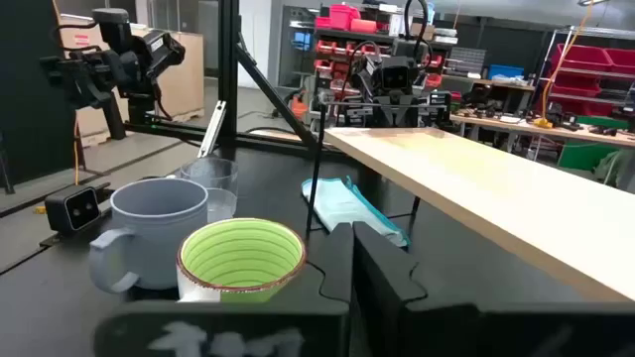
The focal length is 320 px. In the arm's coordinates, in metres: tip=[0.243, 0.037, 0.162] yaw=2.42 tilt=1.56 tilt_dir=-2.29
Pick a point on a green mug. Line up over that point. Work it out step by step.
Green mug: pixel (240, 260)
Spot straight below the gripper: below the picture
Offset right in the picture: about -0.065 m
Offset up in the picture: about 0.130 m
Picture right, in the arm's axes = (cos(yaw), sin(yaw)) = (cos(2.42), sin(2.42)) = (-0.751, 0.661)
Picture up, in the arm's axes = (-sin(yaw), cos(yaw)) = (-0.661, -0.751)
Move = offset right * picture right + offset up * picture up = -0.065 * (-0.751, 0.661) + 0.130 * (-0.661, -0.751) = (-0.037, -0.141) m
Goal = tip + move = (0.243, 0.037) + (-0.037, -0.141) = (0.206, -0.104) m
Length of the move = sqrt((-0.037)^2 + (-0.141)^2) = 0.146 m
Lined up before moving (within 0.02 m)? 0.146 >= 0.02, so no
